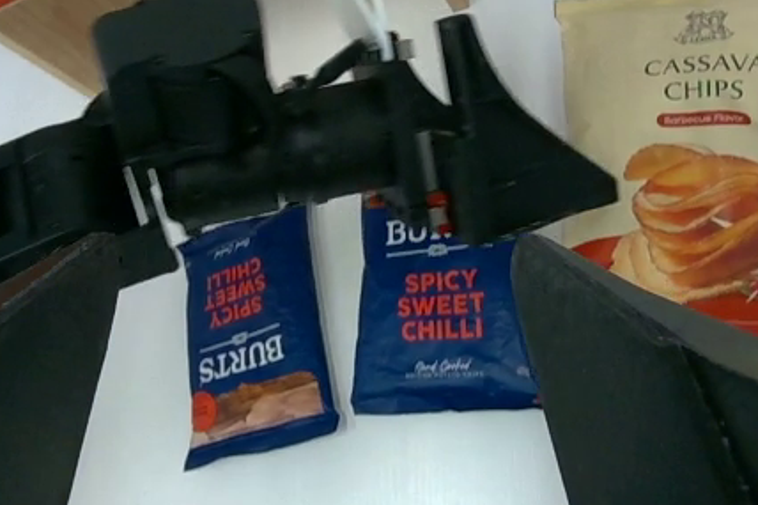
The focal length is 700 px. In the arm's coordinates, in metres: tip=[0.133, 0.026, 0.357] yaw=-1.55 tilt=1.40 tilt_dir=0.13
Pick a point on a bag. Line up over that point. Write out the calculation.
Bag: pixel (255, 351)
Spot straight below the gripper: (619, 432)
Offset right in the image ≈ -0.250 m
Offset up in the image ≈ 0.075 m
Image right, in the arm's axes = (cos(yaw), sin(yaw)) = (cos(-1.55), sin(-1.55)) = (0.021, -1.000)
Image up, in the arm's axes = (-sin(yaw), cos(yaw)) = (1.000, 0.021)
Move = offset right × image right + offset up × image up = -0.250 × (0.021, -1.000) + 0.075 × (1.000, 0.021) = (0.070, 0.252) m
Target = tip + move = (0.133, 0.026) + (0.070, 0.252) = (0.203, 0.278) m
Distance to move = √(0.070² + 0.252²) = 0.262 m
Lined up before the move (within 0.02 m)? 0.262 ≥ 0.02, so no
